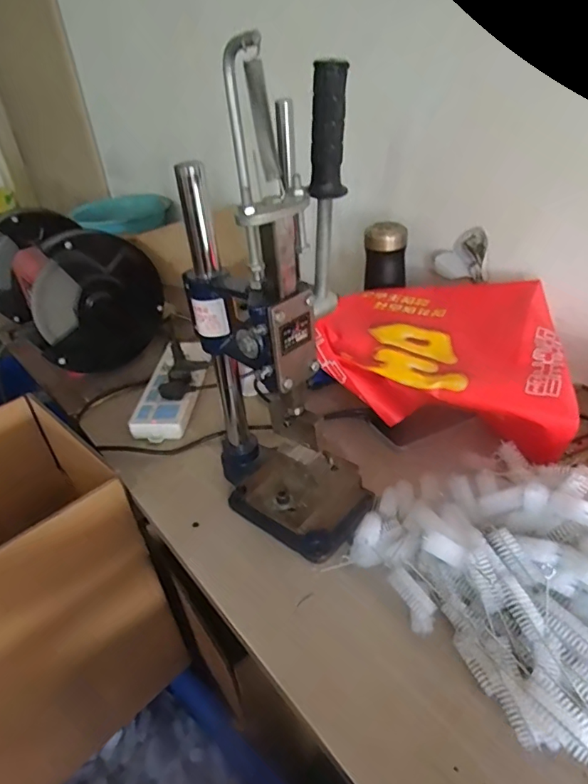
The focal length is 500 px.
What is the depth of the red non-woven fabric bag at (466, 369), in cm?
69.3
